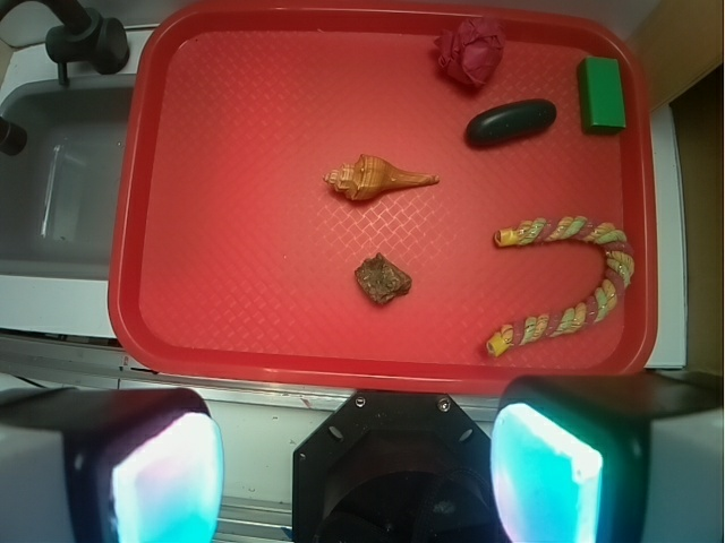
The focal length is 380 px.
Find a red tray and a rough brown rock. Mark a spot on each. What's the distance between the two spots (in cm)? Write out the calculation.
Red tray: pixel (160, 226), depth ≈ 29.3 cm
Rough brown rock: pixel (382, 279), depth ≈ 27.0 cm
Gap across the image ≈ 17.9 cm
Depth gap = 29.3 − 27.0 = 2.3 cm
Distance = √(gap across the image² + depth gap²) = √(17.9² + 2.3²) = 18.0 cm
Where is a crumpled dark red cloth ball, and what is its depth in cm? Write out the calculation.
Position in the image: (470, 51)
Edges: (438, 56), (503, 49)
Apparent size = √((503 − 438)² + (56 − 49)²) = 65 px
Actual size ≈ 4.8 cm
Depth = focal length × actual size ÷ apparent size = 380 × 4.8 ÷ 65 = 28.1 cm
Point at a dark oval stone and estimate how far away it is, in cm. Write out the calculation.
Position in the image: (509, 123)
Edges: (466, 135), (555, 108)
Apparent size = √((555 − 466)² + (135 − 108)²) = 93 px
Actual size ≈ 7.2 cm
Depth = focal length × actual size ÷ apparent size = 380 × 7.2 ÷ 93 = 29.4 cm
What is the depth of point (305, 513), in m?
0.25
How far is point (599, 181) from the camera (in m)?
0.28
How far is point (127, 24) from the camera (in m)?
0.32
